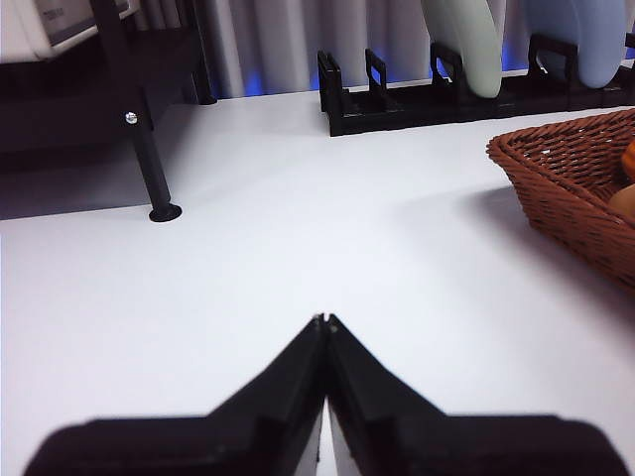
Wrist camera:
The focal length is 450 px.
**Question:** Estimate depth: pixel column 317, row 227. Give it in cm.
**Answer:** 38.4cm

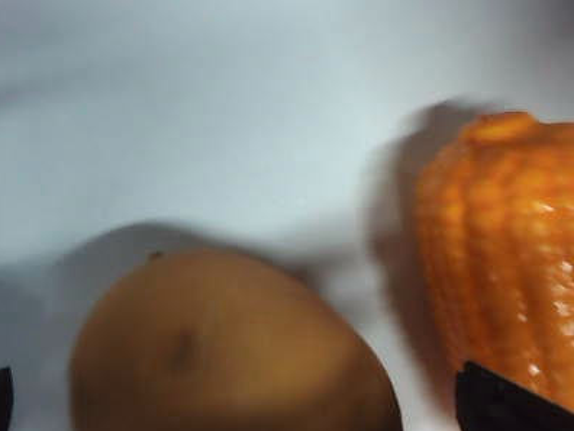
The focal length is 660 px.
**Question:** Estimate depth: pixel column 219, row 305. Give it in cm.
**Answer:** 13.3cm

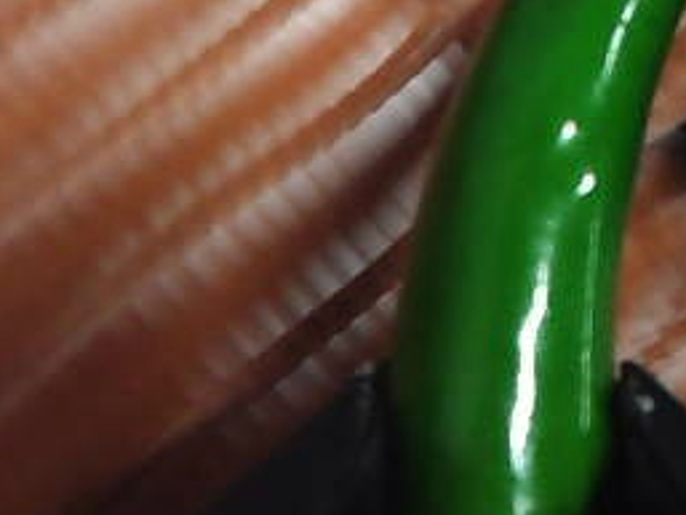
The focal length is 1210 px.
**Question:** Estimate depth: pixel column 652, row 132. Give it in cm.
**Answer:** 22.2cm

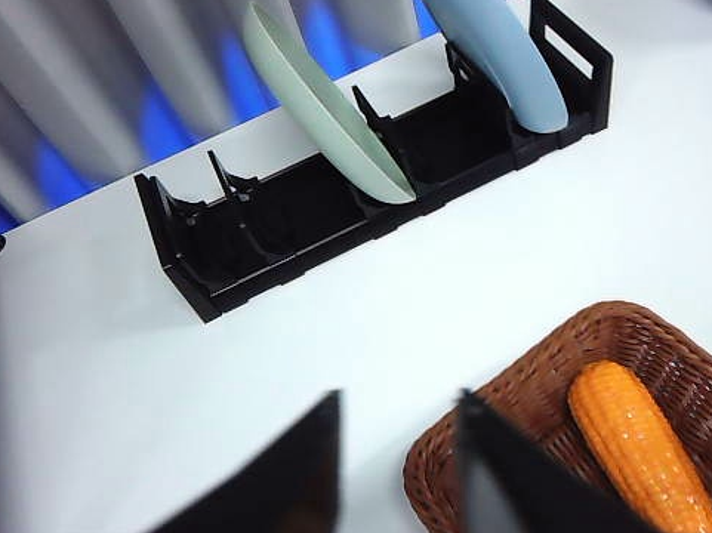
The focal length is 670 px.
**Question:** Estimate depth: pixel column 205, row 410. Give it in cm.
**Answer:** 54.5cm

